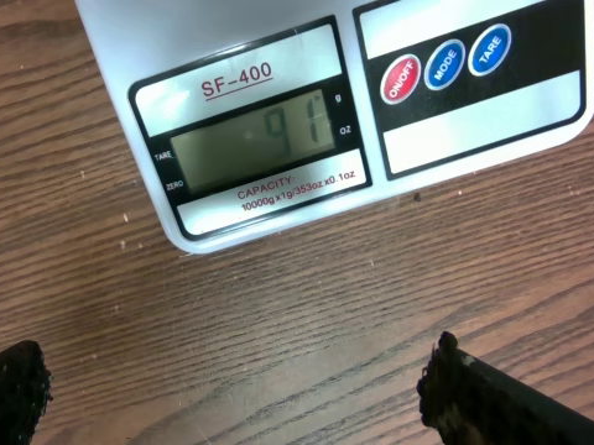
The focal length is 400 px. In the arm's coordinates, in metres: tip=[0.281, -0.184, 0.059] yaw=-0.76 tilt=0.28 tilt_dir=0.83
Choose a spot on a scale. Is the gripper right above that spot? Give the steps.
Scale: pixel (307, 106)
Going straight down, the gripper lands at: (243, 277)
Gap right in the image ≈ 0.021 m
Gap up in the image ≈ 0.064 m
Image right, in the arm's axes = (cos(yaw), sin(yaw)) = (cos(-0.76), sin(-0.76)) = (0.725, -0.689)
Image up, in the arm's axes = (-sin(yaw), cos(yaw)) = (0.689, 0.725)
Move = gap right × image right + gap up × image up = 0.021 × (0.725, -0.689) + 0.064 × (0.689, 0.725) = (0.059, 0.032) m
Target = tip + move = (0.281, -0.184) + (0.059, 0.032) = (0.340, -0.152) m
Distance to move = √(0.059² + 0.032²) = 0.067 m
Lined up (within 0.02 m)? 0.067 ≥ 0.02, so no
